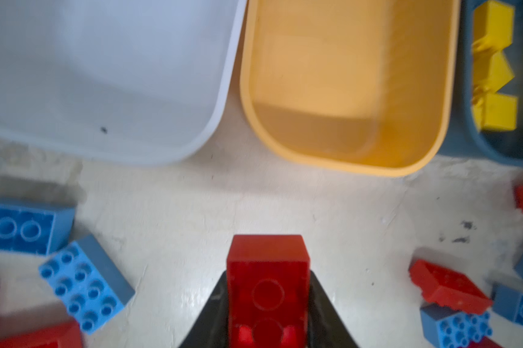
**Question:** If a loop walks image rows from top to bottom, which of the red lego seen at (267, 262) or the yellow brick seen at (492, 69) does it hit first?
**Answer:** the yellow brick

**Question:** Someone told to hand over the left one of the yellow brick seen at (492, 69) and the red lego seen at (267, 262), as seen in this photo, gives the yellow brick seen at (492, 69). Was that wrong?
**Answer:** yes

**Question:** Project the centers of the yellow brick seen at (492, 69) and the blue brick seen at (87, 281) onto the image's horizontal axis. Which end of the resulting interval, left or right, comes from the blue brick seen at (87, 281)?
**Answer:** left

**Question:** In standard image coordinates, where y grows downward, which of the yellow brick seen at (492, 69) or the red lego seen at (267, 262) has the smaller y value?
**Answer:** the yellow brick

**Question:** If a zoomed-in crop is centered on the blue brick seen at (87, 281) and I want it on the red lego seen at (267, 262) instead, which way do I slide the crop, left or right?
**Answer:** right

